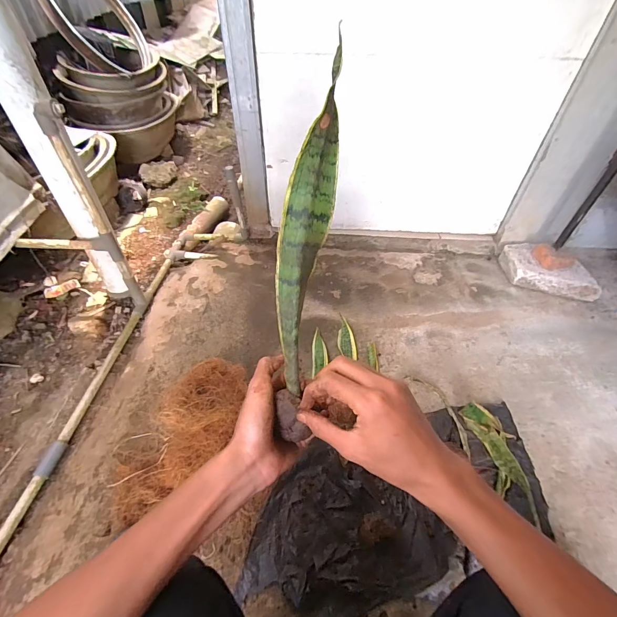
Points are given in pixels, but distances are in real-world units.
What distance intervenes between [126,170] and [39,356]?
3.274 feet

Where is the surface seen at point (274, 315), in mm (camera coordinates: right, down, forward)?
(-105, 22, 1034)

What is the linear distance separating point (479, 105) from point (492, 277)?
20.58 inches

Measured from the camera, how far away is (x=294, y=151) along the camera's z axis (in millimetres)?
1017

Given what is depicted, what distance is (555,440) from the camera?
0.762 meters

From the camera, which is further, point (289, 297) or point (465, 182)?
point (465, 182)

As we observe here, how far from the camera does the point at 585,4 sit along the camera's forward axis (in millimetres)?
768

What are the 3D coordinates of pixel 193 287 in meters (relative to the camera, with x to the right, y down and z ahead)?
(-0.375, -0.070, 1.111)

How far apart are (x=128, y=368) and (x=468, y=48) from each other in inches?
48.41

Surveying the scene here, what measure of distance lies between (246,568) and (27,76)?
0.997m

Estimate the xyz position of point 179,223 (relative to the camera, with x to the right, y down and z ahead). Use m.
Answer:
(-0.526, -0.348, 1.386)

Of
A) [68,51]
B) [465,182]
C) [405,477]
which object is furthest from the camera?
[68,51]

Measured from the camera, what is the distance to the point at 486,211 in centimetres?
116.8

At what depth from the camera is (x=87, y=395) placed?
2.693 ft

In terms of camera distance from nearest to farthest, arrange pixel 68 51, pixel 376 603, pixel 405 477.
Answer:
pixel 405 477 < pixel 376 603 < pixel 68 51

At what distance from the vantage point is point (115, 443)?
0.763 metres

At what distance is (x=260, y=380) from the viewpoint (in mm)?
326

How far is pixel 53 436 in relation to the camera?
30.00 inches

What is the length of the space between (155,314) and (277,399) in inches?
32.06

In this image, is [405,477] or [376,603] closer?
[405,477]

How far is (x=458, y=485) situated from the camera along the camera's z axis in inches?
10.37

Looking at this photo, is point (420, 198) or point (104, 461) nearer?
point (104, 461)

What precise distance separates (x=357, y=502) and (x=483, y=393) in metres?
0.421
